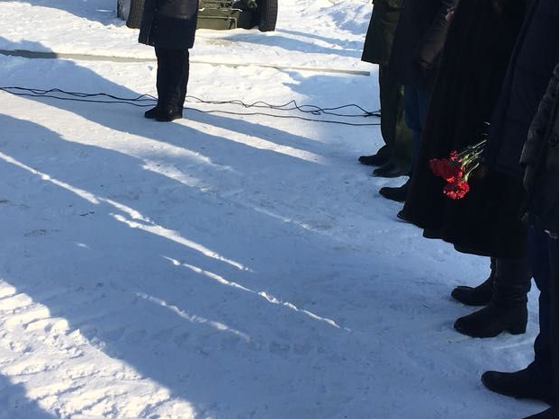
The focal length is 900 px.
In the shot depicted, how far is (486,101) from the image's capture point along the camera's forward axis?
111 inches

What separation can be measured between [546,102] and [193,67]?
20.5 ft

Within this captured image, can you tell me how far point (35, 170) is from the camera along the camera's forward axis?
15.8ft

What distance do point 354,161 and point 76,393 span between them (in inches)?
126

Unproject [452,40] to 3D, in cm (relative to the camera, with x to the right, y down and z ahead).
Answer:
(56, -55, 293)

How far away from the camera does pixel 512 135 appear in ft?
7.92

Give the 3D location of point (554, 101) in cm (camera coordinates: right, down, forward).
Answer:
(60, -24, 198)

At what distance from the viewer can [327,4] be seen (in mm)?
12684

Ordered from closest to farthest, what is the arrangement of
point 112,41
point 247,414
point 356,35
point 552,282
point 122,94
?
point 552,282
point 247,414
point 122,94
point 112,41
point 356,35

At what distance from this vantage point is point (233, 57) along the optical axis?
8.46 meters

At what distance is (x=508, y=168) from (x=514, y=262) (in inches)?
33.1

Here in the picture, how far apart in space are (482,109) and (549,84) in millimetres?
735

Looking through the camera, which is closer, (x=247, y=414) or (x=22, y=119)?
(x=247, y=414)

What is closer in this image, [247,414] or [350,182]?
[247,414]

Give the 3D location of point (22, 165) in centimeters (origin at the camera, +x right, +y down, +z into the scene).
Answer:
(-141, -24, 486)

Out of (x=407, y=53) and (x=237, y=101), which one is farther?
(x=237, y=101)

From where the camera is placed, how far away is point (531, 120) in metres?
2.33

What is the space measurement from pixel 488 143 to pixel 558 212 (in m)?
0.63

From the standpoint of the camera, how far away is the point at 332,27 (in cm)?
1115

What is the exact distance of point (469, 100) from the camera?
284 cm

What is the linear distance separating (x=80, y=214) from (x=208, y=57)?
449 centimetres

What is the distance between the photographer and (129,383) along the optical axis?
2.73 meters

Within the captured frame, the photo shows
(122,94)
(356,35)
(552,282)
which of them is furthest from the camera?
(356,35)
